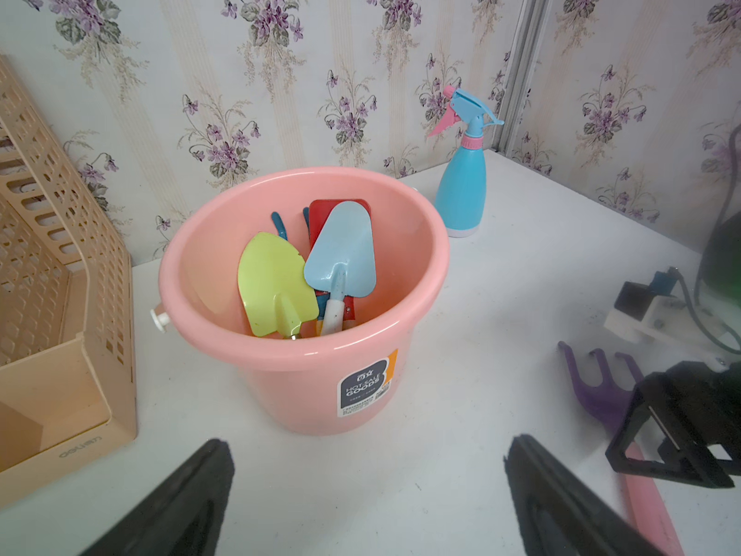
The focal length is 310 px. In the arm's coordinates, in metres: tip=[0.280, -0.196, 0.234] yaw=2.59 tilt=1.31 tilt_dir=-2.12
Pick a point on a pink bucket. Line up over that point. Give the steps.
Pink bucket: at (322, 383)
Where the gripper would land: below the picture
Offset right in the picture ≈ -0.035 m
Offset up in the picture ≈ 0.077 m
Picture right, in the arm's axes = (cos(yaw), sin(yaw)) = (cos(2.59), sin(2.59)) = (-0.852, 0.524)
Picture up, in the arm's axes = (-sin(yaw), cos(yaw)) = (-0.524, -0.852)
Move = offset right × picture right + offset up × picture up = -0.035 × (-0.852, 0.524) + 0.077 × (-0.524, -0.852) = (-0.011, -0.084) m
Goal = tip + move = (0.280, -0.196) + (-0.011, -0.084) = (0.269, -0.280) m
Length of the move = √((-0.011)² + (-0.084)²) = 0.085 m
Lined up already (within 0.02 m)? 0.085 ≥ 0.02, so no
